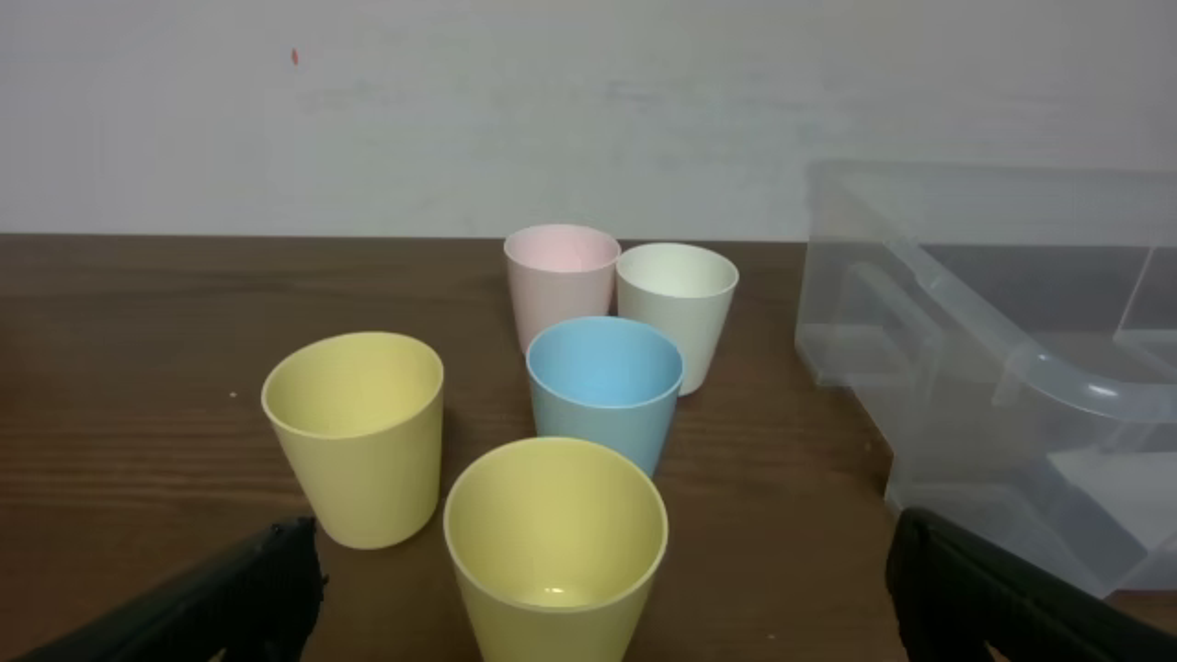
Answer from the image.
the yellow cup @ <354, 388> width, estimated (cm) = 6.5
deeper of the container @ <986, 315> and the yellow cup @ <354, 388> = yellow cup
the yellow cup @ <354, 388> span (cm) = 10.1
true distance the yellow cup @ <354, 388> to the container @ <986, 315> (cm) = 28.7
